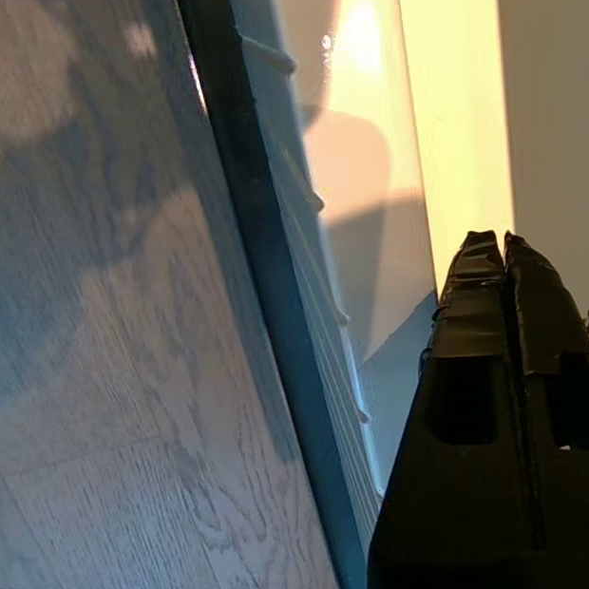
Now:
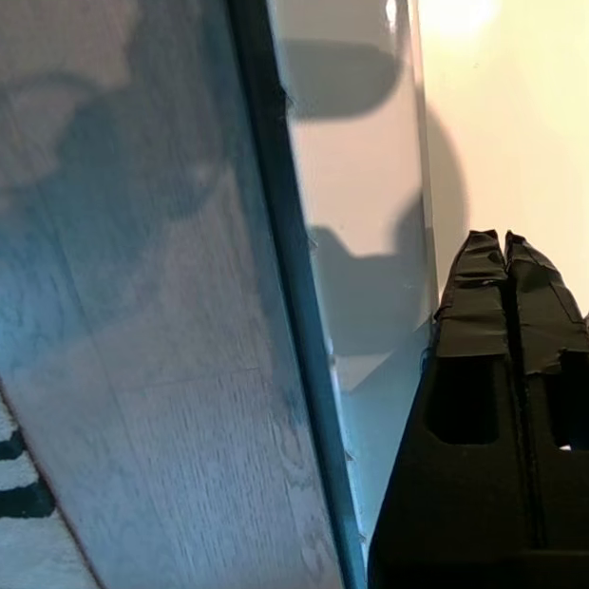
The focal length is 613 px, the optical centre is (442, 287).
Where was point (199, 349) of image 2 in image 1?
[92, 422]
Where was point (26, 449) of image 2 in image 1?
out of view
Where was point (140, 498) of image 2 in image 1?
[46, 583]
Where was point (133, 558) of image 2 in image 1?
out of view
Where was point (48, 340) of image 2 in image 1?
out of view
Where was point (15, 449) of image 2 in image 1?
out of view
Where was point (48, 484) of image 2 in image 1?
out of view
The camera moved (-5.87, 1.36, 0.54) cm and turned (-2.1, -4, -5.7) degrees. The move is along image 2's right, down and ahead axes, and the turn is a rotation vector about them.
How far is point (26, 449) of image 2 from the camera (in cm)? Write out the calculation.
Same point in image 1: out of view, so can't triangulate
Depth by eye ≈ 54.5 cm
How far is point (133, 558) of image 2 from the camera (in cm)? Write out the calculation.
Same point in image 1: out of view, so can't triangulate
Depth by eye ≈ 63.1 cm
